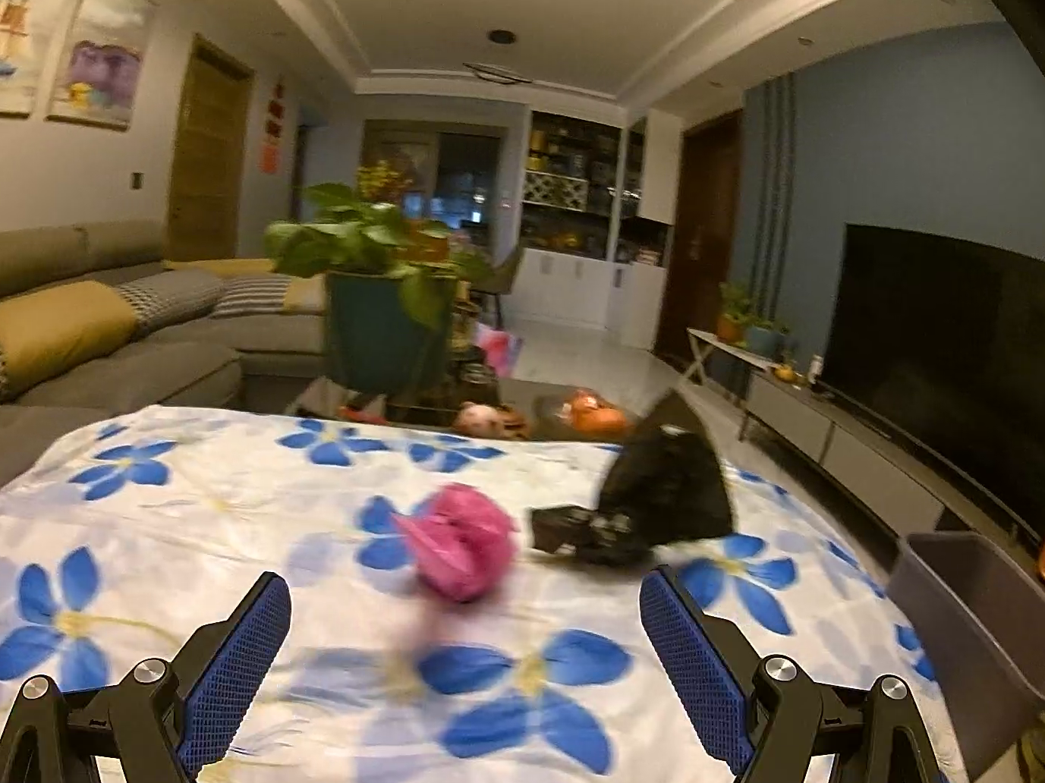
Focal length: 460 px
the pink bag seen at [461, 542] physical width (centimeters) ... 5.6
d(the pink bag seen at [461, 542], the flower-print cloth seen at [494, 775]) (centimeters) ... 11.7
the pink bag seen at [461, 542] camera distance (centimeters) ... 23.4
